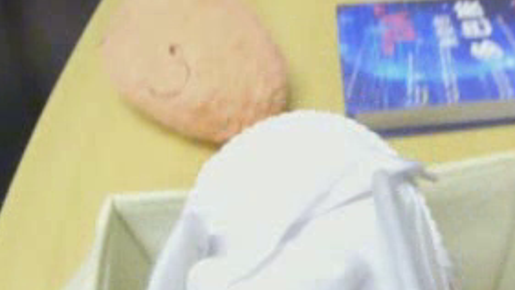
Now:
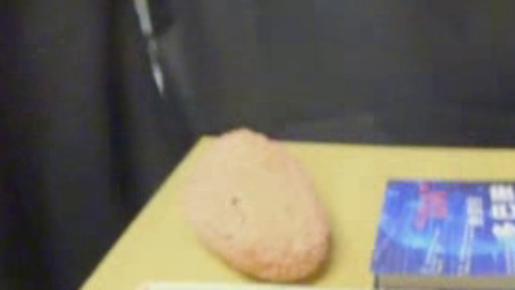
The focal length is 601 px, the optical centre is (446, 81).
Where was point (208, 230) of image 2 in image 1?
[141, 89]
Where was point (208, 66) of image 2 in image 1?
out of view
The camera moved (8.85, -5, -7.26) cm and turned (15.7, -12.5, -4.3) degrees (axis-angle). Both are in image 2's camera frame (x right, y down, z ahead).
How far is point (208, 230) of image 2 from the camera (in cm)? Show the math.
In image 1: (141, 89)
Lens distortion: too large to triangulate
Estimated depth ~ 54.4 cm
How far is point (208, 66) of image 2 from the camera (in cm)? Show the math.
In image 1: out of view, so can't triangulate
Estimated depth ~ 88.4 cm
